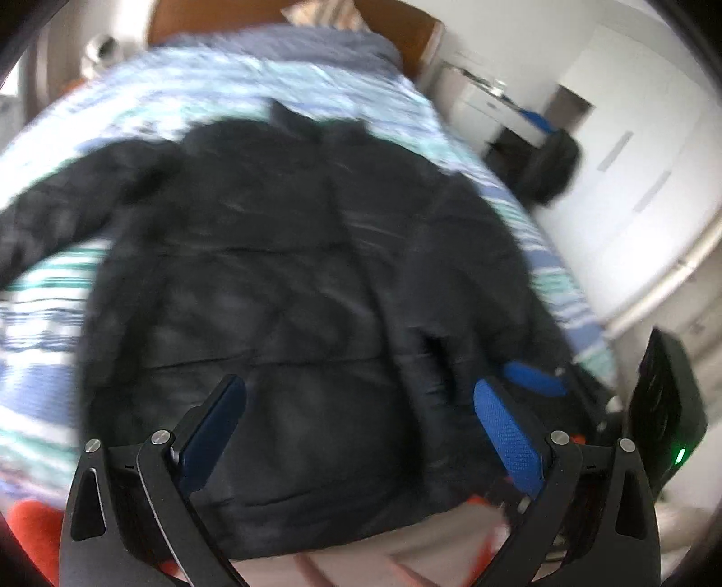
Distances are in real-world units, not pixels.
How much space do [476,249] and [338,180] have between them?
0.201 meters

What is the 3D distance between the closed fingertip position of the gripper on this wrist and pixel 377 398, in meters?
0.053

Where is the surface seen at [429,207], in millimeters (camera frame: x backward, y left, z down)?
(-338, -91, -118)

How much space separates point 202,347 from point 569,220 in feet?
7.878

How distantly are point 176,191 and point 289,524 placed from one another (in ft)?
1.037

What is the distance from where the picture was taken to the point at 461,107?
1321 mm

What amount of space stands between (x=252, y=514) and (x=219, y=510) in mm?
19

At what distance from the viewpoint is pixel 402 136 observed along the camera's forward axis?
2.079ft

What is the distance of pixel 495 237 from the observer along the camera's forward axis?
0.306 m

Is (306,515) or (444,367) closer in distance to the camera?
(306,515)

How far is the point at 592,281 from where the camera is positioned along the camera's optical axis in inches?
60.00

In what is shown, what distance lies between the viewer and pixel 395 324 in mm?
217

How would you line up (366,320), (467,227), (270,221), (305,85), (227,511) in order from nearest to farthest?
(227,511)
(366,320)
(270,221)
(467,227)
(305,85)

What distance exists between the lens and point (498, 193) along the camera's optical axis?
0.600 meters

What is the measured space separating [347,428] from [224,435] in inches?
3.46

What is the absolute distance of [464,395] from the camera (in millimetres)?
192

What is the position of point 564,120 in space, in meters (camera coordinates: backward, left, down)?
(-1.578, -1.830, -1.595)

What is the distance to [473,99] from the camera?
1.269 metres

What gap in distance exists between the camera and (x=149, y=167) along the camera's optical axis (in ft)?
0.752

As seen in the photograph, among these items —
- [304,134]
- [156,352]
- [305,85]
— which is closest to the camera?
[156,352]

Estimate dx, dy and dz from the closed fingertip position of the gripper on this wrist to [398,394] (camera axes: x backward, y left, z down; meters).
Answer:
(-0.050, -0.027, 0.031)

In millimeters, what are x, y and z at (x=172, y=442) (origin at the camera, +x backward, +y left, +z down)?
(-61, 56, 43)

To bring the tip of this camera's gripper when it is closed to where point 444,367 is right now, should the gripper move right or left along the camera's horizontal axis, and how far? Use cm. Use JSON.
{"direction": "right", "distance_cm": 6.5}

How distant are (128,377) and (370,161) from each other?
429 mm

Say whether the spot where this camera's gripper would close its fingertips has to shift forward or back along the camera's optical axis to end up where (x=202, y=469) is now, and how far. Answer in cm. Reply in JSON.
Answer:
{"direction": "back", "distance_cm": 6.7}

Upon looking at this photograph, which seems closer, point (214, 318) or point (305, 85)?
point (214, 318)

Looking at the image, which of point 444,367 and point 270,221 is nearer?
point 444,367
